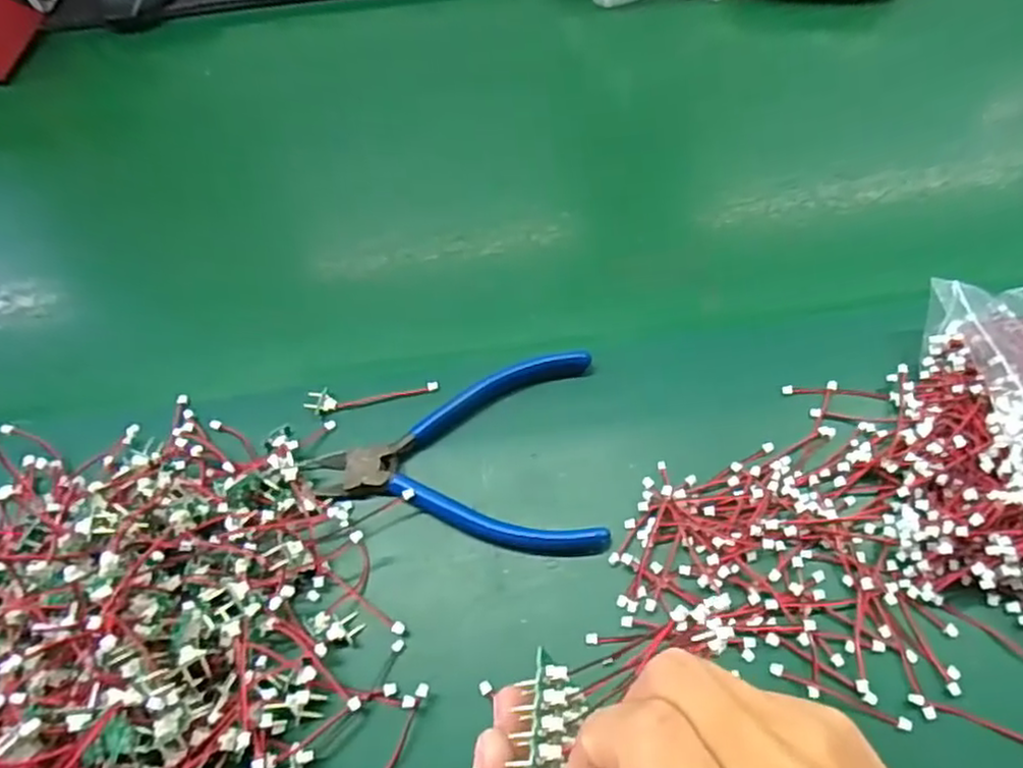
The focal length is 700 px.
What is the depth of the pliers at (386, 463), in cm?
34.6
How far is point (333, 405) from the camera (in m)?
0.37
